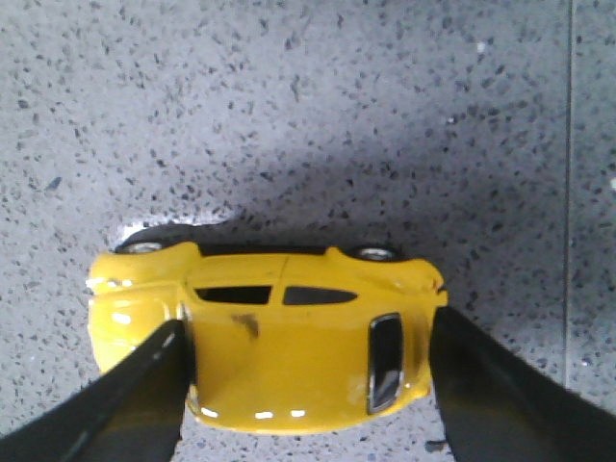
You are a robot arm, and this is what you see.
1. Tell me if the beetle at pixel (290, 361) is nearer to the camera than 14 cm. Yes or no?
yes
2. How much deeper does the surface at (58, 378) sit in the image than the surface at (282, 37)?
It's 2.8 cm deeper.
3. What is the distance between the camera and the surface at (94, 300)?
Roughly 12.3 cm.
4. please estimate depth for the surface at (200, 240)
15.0 cm, roughly.
